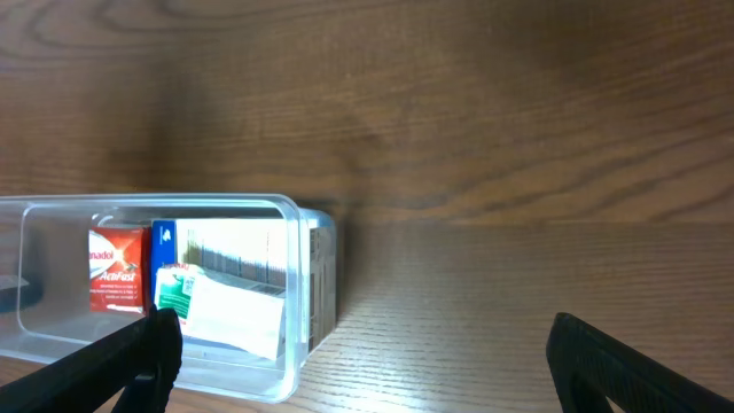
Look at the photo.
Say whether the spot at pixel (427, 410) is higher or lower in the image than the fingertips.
In the image, the spot at pixel (427, 410) appears lower than the fingertips.
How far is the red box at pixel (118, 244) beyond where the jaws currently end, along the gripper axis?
To be level with the red box at pixel (118, 244), the gripper must still advance 211 millimeters.
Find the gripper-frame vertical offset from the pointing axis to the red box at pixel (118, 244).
The TCP, moving up or down in the tool frame to center on the red box at pixel (118, 244), needs to go 97 millimeters down.
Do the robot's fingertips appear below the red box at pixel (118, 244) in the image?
Yes.
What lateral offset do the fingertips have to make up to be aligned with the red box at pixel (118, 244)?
Compared with the fingertips, the red box at pixel (118, 244) sits off to the side by 219 millimeters to the left.
